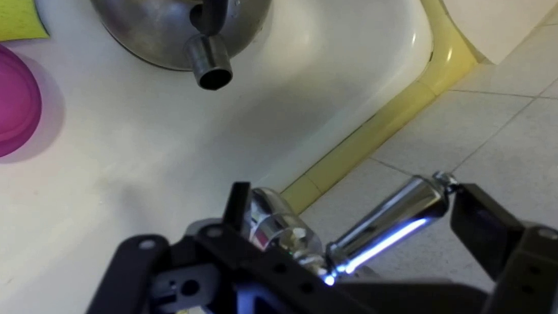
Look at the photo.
Pixel <299, 179> and pixel <542, 169>: distance (cm)? Round it. Just the number.
20
What's the distance from my viewpoint to pixel <542, 169> (cm)? Round it. Just the number.
24
For this image, determine the depth of pixel <333, 79>. Answer in cm. Round it. Just the number.
45
